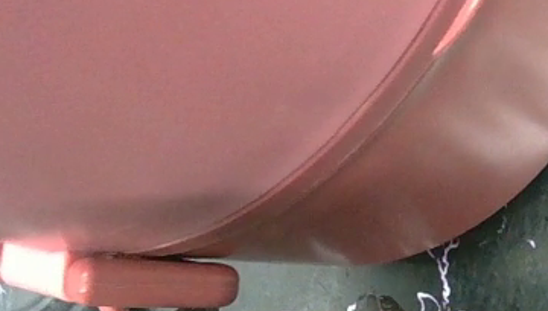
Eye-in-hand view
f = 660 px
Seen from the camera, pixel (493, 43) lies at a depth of one hundred one millimetres.
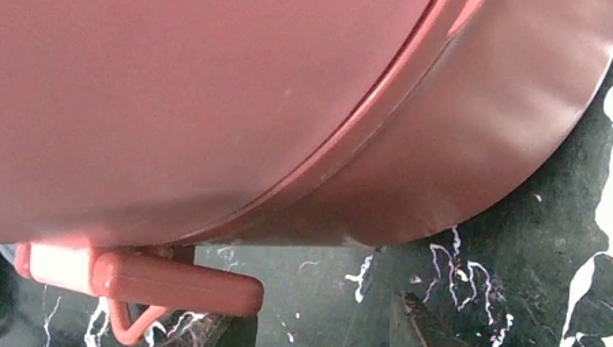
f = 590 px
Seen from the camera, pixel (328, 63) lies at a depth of eighty-three millimetres.
